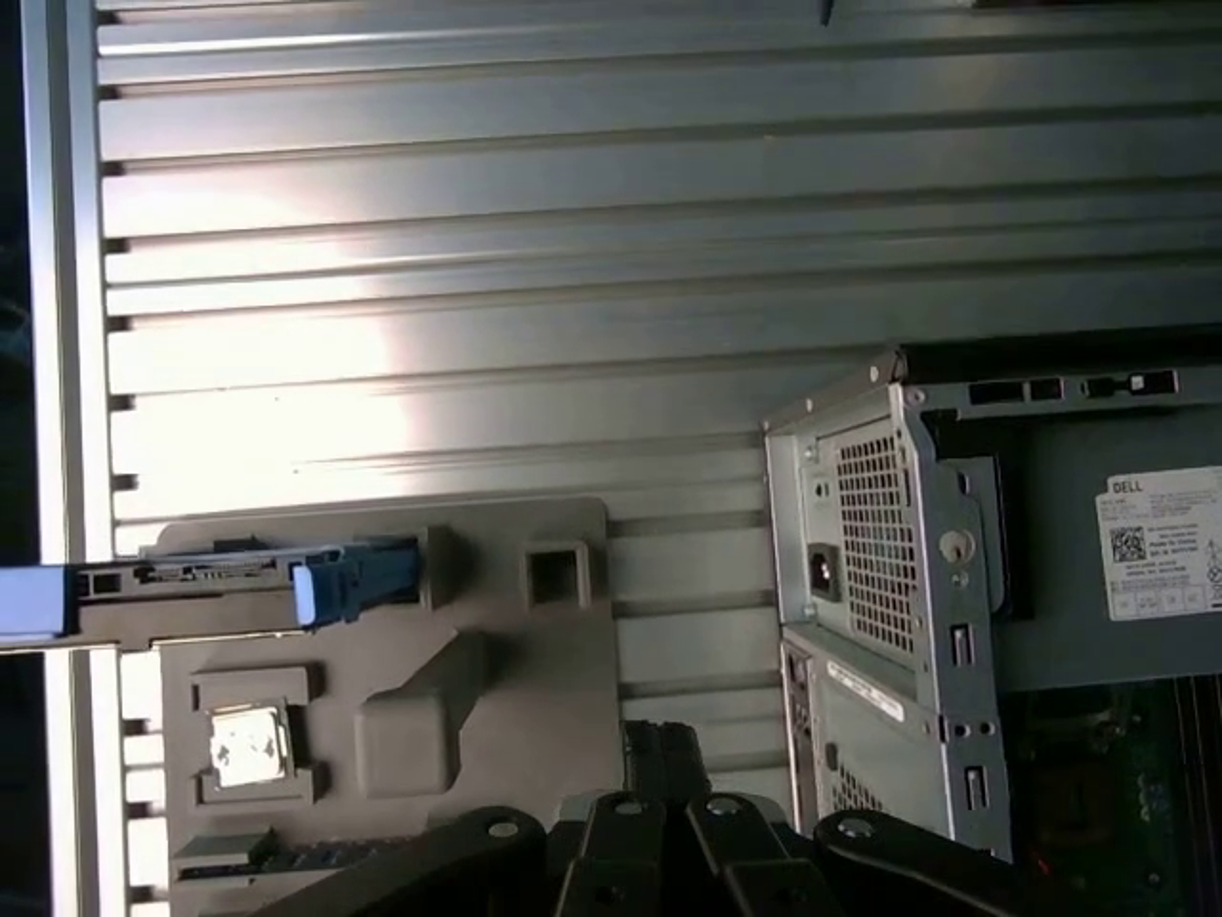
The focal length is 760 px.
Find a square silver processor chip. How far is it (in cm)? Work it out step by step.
Location: (249, 746)
Opposite edges: (210, 750), (287, 741)
Span in pixels = √((287 - 210)² + (750 - 741)²) = 78 px
Physical span ≈ 3.5 cm
Depth = focal length × physical span / span in pixels = 760 × 3.5 / 78 = 34.1 cm
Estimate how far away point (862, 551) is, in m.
0.293
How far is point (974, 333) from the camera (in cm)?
38.6
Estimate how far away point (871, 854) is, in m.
0.100
